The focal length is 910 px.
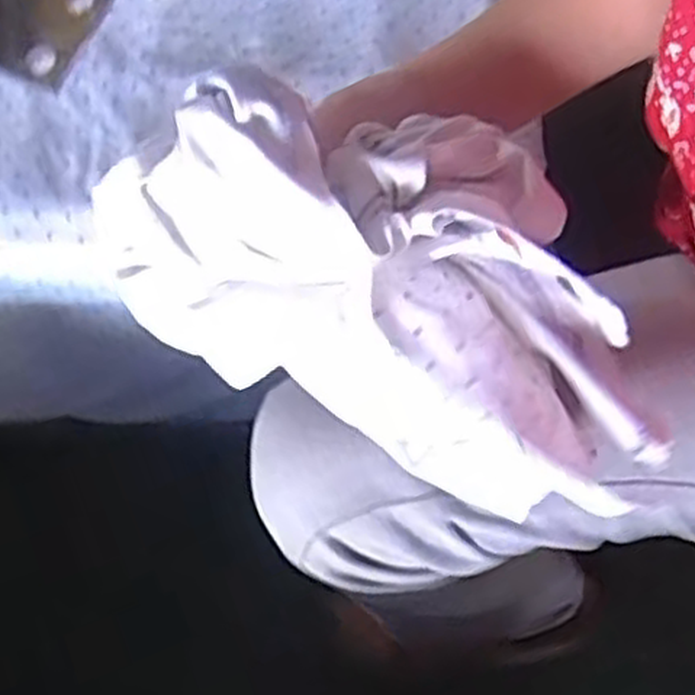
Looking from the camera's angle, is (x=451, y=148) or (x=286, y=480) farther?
(x=286, y=480)

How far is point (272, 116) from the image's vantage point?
32.8cm

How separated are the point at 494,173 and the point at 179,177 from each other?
0.127 metres

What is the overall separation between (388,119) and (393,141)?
0.067 feet

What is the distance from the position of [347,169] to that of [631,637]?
24.67 inches

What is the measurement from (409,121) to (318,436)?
157 millimetres

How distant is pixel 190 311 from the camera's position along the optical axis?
381 mm

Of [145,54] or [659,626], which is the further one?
[659,626]

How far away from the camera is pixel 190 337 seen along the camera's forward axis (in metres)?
0.392

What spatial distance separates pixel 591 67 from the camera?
1.402 ft

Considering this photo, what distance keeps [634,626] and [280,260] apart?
610 mm

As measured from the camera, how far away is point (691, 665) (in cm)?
80.1

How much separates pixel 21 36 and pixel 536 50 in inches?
11.56

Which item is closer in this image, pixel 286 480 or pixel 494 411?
pixel 494 411

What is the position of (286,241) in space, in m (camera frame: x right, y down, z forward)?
(-0.025, -0.043, 0.373)

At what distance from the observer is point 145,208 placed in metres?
0.364

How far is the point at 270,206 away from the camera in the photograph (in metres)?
0.360

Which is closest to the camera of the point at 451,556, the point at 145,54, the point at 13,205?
the point at 451,556

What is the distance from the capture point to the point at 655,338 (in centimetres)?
47.0

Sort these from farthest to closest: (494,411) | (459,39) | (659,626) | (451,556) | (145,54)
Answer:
(659,626) → (145,54) → (451,556) → (459,39) → (494,411)

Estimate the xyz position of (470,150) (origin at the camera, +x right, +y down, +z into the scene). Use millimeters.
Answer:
(51, -81, 374)

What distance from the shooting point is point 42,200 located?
0.537m

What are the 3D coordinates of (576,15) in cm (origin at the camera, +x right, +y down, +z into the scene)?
(10.5, -15.1, 41.5)
